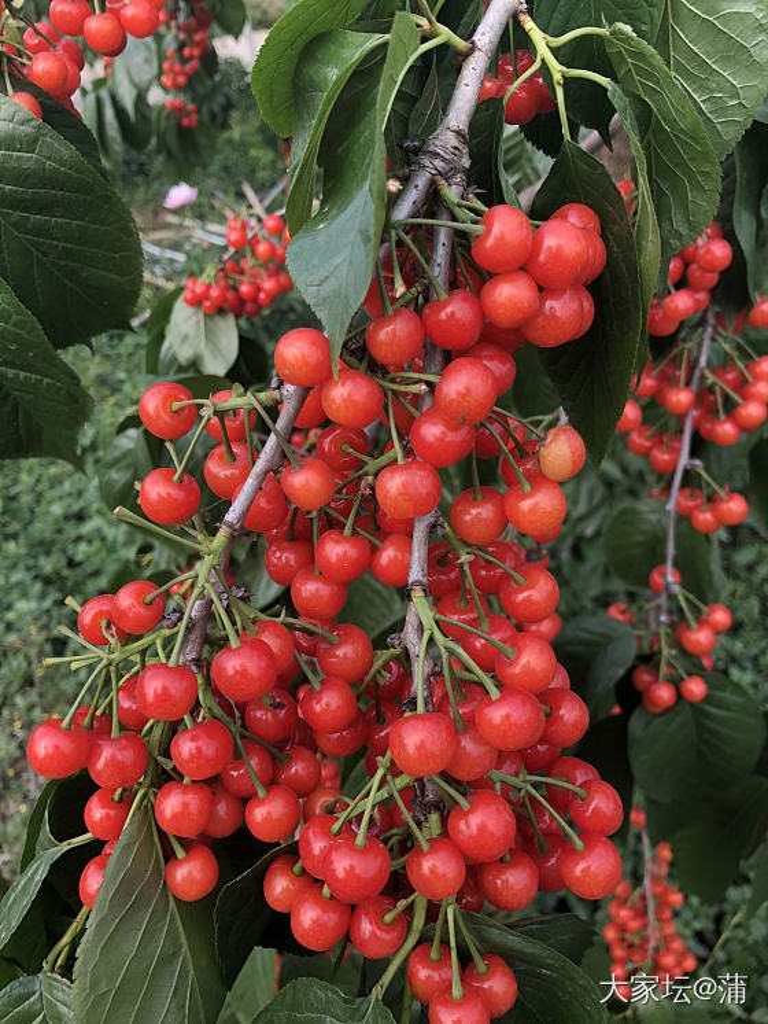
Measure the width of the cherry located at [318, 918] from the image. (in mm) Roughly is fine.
18 millimetres
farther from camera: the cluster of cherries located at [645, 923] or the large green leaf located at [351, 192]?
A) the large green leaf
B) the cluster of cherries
B
